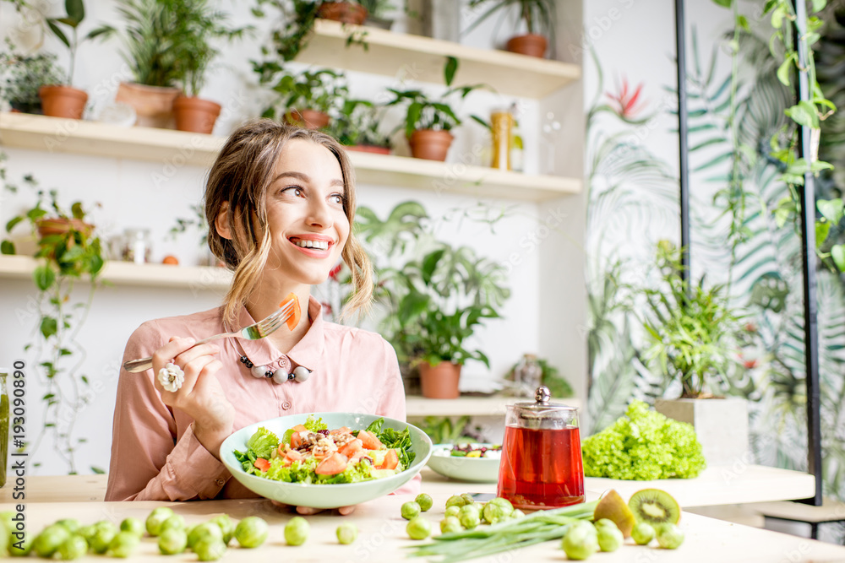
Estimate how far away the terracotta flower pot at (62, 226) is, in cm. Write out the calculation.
Edge pixels: (37, 227), (94, 226)
True span ≈ 19.5 cm
Span in the image = √((94 − 37)² + (227 − 226)²) = 57 px
Focal length ≈ 670 px
Depth = focal length × true span ÷ span in the image = 670 × 19.5 ÷ 57 = 229.2 cm
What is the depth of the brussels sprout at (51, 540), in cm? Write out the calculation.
Edge pixels: (64, 526), (36, 555)
True span ≈ 4.0 cm
Span in the image = √((64 − 36)² + (555 − 526)²) = 40 px
Depth = focal length × true span ÷ span in the image = 670 × 4.0 ÷ 40 = 67.0 cm
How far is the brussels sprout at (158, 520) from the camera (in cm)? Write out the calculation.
Edge pixels: (169, 508), (149, 534)
True span ≈ 3.8 cm
Span in the image = √((169 − 149)² + (534 − 508)²) = 33 px
Depth = focal length × true span ÷ span in the image = 670 × 3.8 ÷ 33 = 77.2 cm
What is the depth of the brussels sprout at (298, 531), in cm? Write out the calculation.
Edge pixels: (296, 516), (296, 545)
True span ≈ 3.3 cm
Span in the image = 545 − 516 = 29 px
Depth = focal length × true span ÷ span in the image = 670 × 3.3 ÷ 29 = 76.2 cm
